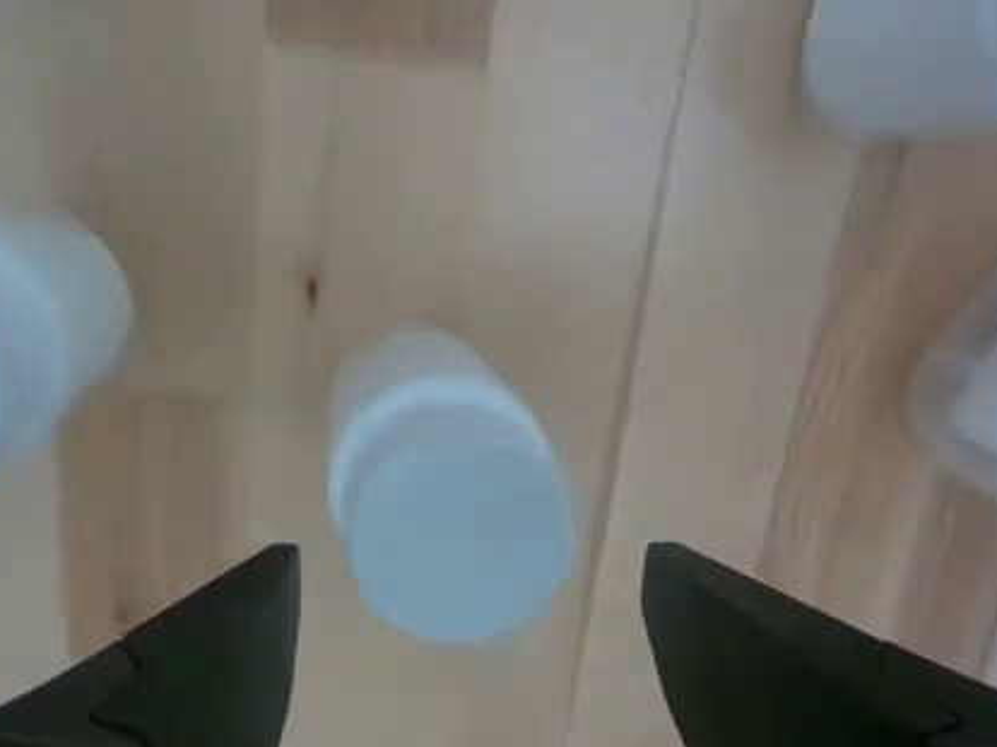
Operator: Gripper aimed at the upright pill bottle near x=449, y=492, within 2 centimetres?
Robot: Yes
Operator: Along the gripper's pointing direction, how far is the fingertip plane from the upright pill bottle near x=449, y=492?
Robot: 0.010 metres
